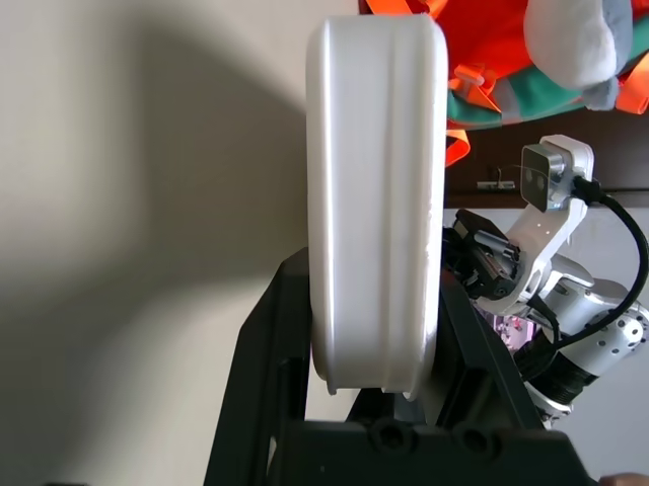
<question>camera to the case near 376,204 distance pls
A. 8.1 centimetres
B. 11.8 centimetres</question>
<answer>A.</answer>
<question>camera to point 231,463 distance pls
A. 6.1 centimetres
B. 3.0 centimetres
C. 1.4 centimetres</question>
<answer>A.</answer>
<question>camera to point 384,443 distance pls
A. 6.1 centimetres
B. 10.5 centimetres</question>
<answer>A.</answer>
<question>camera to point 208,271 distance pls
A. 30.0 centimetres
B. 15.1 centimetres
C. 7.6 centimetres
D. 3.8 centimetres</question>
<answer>B.</answer>
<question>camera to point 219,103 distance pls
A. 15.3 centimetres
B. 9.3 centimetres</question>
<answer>A.</answer>
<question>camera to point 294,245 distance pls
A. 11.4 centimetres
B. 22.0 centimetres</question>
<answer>B.</answer>
